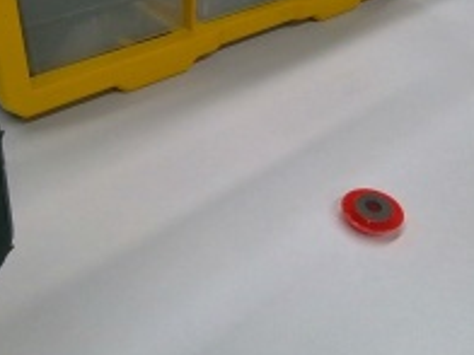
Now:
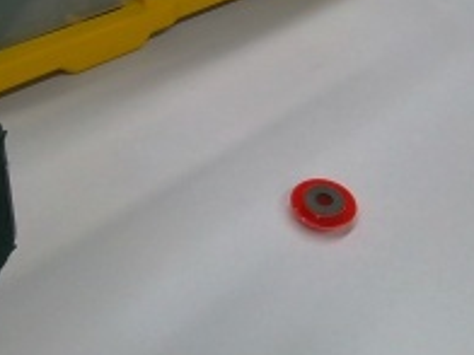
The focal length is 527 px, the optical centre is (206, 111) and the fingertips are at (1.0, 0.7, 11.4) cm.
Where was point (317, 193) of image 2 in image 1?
[366, 201]
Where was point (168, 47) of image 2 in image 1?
[212, 70]
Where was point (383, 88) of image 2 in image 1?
[417, 110]
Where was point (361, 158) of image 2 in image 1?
[404, 171]
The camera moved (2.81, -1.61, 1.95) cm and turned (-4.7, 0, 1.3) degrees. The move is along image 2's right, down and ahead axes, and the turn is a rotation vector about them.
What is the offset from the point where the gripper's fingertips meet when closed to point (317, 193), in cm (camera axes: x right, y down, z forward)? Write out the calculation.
Match in image 1: (366, 201)
Lens distortion: small
Without the rotation = (366, 201) rotated by (4.7, 0, -1.3) degrees = (366, 153)
Disparity in x = 366 − 317 = 49 px
Pixels from centre = 366 − 206 = 160 px
Depth = (focal length × move right − pixels from centre × move ahead) ÷ disparity = (527 × 2.81 − 160 × 1.95) ÷ 49 = (1480.87 − 312) ÷ 49 = 1168.87 ÷ 49 = 23.9 cm
Right of the camera = (x − centre x) × depth ÷ focal length = (317 − 206) × 23.9 ÷ 527 = 5.0 cm
Down from the camera = (y − centre y) × depth ÷ focal length = (193 − 111) × 23.9 ÷ 527 = 3.7 cm
Offset = (right, down, depth) − fingertips = (5.0, 3.7, 23.9) − (1.0, 0.7, 11.4) = (4.0, 3.0, 12.5) cm
Is that point where the fingertips would close? no
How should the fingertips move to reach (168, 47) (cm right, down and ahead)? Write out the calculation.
Match in image 1: (212, 70)
Lens distortion: small
Without the rotation = (212, 70) rotated by (4.7, 0, -1.3) degrees = (211, 26)
Disparity in x = 211 − 168 = 43 px
Pixels from centre = 211 − 206 = 5 px
Depth = (focal length × move right − pixels from centre × move ahead) ÷ disparity = (527 × 2.81 − 5 × 1.95) ÷ 43 = (1480.87 − 9.75) ÷ 43 = 1471.12 ÷ 43 = 34.2 cm
Right of the camera = (x − centre x) × depth ÷ focal length = (168 − 206) × 34.2 ÷ 527 = -2.5 cm
Down from the camera = (y − centre y) × depth ÷ focal length = (47 − 111) × 34.2 ÷ 527 = -4.2 cm
Offset = (right, down, depth) − fingertips = (-2.5, -4.2, 34.2) − (1.0, 0.7, 11.4) = (-3.5, -4.9, 22.8) cm
Is that point where the fingertips would close? no
